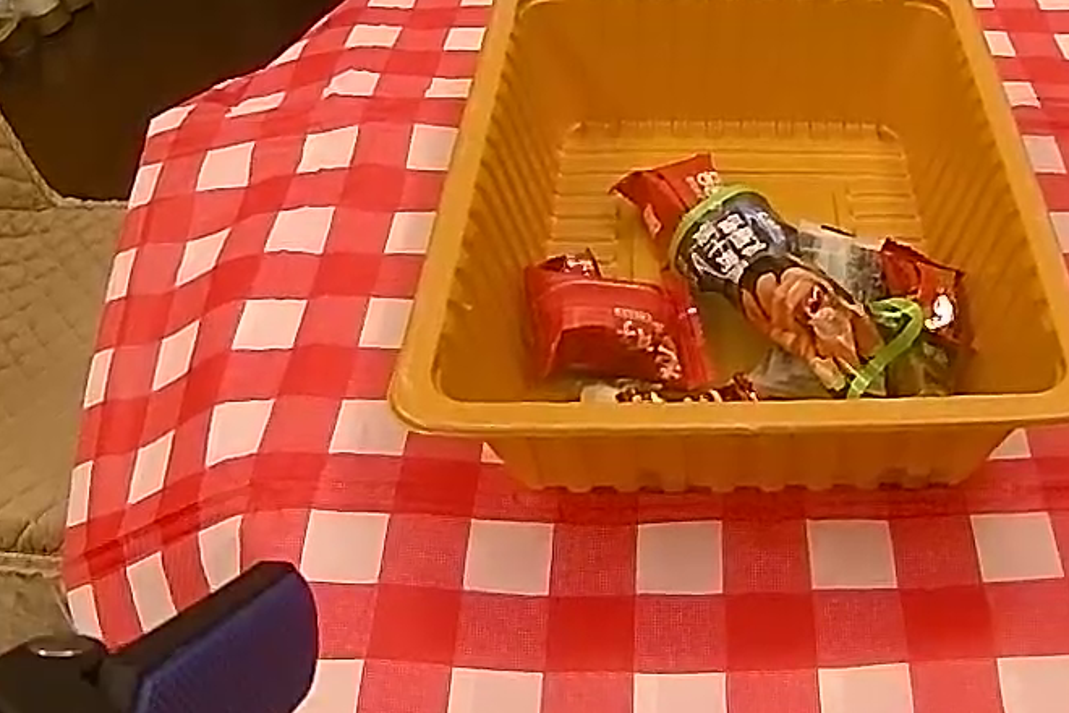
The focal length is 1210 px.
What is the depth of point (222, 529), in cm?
39.1
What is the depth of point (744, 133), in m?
0.556
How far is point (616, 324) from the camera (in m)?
0.417
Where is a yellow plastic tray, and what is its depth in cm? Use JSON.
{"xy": [846, 99], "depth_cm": 55.5}
